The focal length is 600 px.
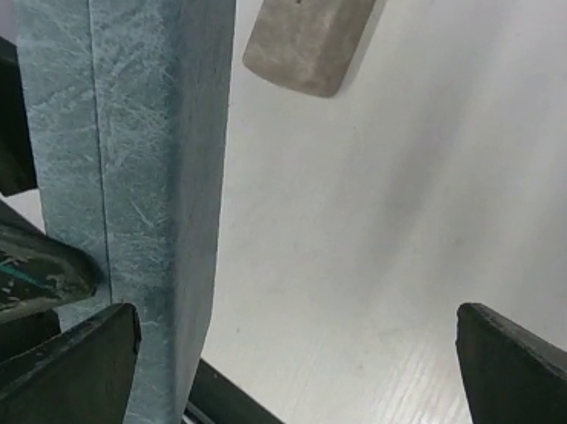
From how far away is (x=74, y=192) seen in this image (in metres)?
0.138

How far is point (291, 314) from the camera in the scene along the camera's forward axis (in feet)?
1.276

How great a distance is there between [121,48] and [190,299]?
0.081 meters

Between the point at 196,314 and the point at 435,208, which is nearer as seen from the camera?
the point at 196,314

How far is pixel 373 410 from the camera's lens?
0.342 m

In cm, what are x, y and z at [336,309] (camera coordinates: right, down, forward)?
(3.3, 6.1, 37.0)

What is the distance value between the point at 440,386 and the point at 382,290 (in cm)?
6.5

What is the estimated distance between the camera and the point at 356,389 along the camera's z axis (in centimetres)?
35.1

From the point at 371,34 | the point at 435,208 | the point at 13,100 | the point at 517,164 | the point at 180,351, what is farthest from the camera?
the point at 371,34

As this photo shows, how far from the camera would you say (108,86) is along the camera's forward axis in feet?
0.403

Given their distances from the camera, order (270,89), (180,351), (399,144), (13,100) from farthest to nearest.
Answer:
(270,89)
(399,144)
(13,100)
(180,351)

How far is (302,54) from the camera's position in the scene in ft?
1.262

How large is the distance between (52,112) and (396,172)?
0.265 meters

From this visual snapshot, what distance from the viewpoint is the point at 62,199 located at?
0.140 metres

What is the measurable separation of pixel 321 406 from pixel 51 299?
0.247 meters

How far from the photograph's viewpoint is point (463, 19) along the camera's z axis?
1.181 ft

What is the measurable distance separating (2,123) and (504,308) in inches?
9.82

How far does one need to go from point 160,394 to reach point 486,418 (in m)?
0.096

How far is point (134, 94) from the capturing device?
12.3 cm

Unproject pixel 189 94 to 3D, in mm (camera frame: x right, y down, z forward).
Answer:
(-20, -25, 132)

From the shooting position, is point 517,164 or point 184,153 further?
point 517,164

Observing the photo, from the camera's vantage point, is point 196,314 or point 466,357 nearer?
point 466,357

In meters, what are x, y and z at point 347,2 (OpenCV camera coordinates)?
(0.040, -0.131, 0.379)
